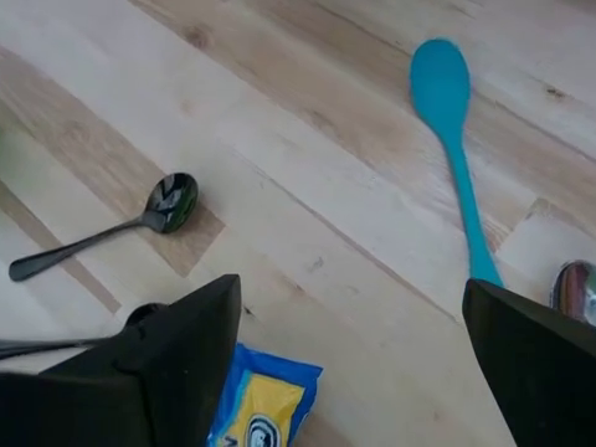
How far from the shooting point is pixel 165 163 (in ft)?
0.98

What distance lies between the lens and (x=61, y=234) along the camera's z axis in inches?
12.23

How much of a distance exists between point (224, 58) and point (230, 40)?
0.01m

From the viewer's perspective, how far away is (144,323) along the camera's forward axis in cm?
7.7

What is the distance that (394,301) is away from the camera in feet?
0.79

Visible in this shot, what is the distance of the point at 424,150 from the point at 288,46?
124mm

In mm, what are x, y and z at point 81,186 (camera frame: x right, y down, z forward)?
(-164, -28, 314)

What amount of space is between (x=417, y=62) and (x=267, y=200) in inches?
5.09

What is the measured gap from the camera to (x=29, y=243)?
0.32 metres

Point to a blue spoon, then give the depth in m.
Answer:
(455,148), 0.241 m

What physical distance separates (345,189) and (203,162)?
0.345ft

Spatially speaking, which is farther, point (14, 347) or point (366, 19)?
point (14, 347)

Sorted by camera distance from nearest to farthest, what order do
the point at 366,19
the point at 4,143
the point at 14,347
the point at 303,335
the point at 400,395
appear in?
the point at 400,395 → the point at 303,335 → the point at 366,19 → the point at 14,347 → the point at 4,143

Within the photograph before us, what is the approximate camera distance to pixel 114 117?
0.32 m

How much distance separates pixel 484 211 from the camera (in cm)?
23.5

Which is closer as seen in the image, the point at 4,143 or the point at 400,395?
the point at 400,395

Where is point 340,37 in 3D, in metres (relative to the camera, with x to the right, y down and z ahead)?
(0.030, -0.130, 0.281)

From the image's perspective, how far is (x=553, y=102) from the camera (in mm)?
236
